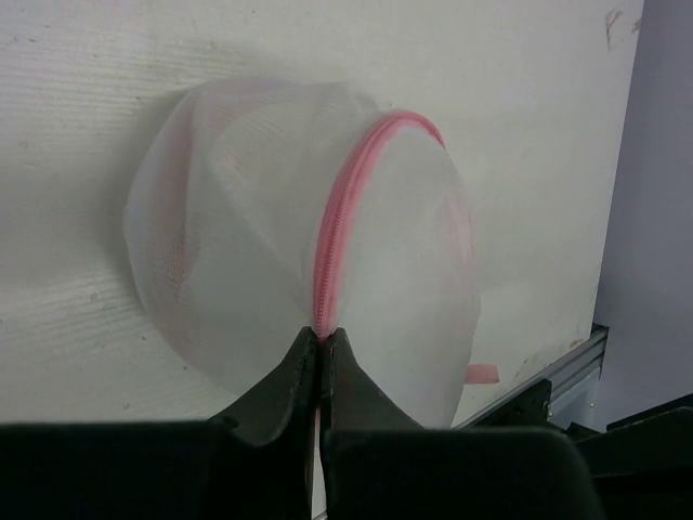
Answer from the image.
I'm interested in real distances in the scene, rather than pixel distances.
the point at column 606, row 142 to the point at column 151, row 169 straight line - 0.576 metres
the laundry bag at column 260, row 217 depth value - 0.230 metres
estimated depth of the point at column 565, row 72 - 0.459 metres
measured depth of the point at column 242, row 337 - 0.250 metres
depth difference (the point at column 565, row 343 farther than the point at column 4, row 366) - 0.419 metres
